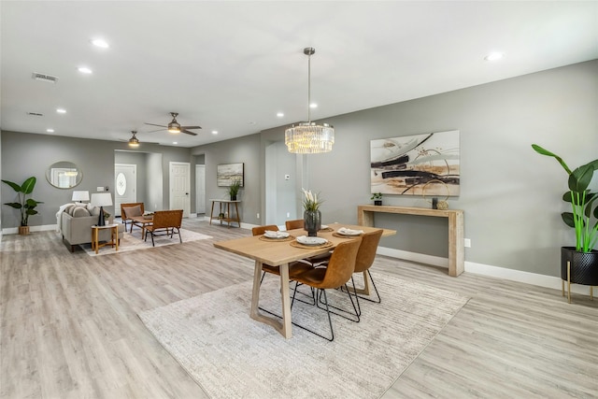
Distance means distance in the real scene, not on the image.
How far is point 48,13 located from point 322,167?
441 centimetres

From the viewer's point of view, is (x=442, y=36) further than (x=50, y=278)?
No

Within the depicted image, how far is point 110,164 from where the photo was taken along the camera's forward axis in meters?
8.53

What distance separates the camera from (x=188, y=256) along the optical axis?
4.96 metres

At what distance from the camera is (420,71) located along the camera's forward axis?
3330 millimetres

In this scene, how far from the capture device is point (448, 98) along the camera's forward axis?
410 cm

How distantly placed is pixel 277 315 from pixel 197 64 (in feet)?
9.29

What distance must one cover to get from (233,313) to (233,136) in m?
6.17

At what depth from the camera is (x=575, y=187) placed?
2898 mm

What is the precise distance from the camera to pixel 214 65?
3162 millimetres

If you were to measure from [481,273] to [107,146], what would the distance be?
9896 mm

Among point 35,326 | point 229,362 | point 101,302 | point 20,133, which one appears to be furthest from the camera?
point 20,133

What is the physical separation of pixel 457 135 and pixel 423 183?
0.81 metres

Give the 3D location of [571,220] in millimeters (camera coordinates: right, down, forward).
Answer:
(2996, 236, 3072)

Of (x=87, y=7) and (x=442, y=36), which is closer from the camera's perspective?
(x=87, y=7)

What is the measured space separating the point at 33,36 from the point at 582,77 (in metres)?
5.61

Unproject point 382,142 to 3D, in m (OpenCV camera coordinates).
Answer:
(1.44, -0.98, 4.80)

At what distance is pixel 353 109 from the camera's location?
507 cm

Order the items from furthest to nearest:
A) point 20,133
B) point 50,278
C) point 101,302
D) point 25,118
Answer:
1. point 20,133
2. point 25,118
3. point 50,278
4. point 101,302

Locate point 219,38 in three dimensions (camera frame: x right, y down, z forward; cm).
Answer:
(-74, -148, 258)

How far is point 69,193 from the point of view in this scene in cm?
796

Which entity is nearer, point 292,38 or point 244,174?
point 292,38

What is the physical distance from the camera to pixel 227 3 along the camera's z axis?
2.09 metres
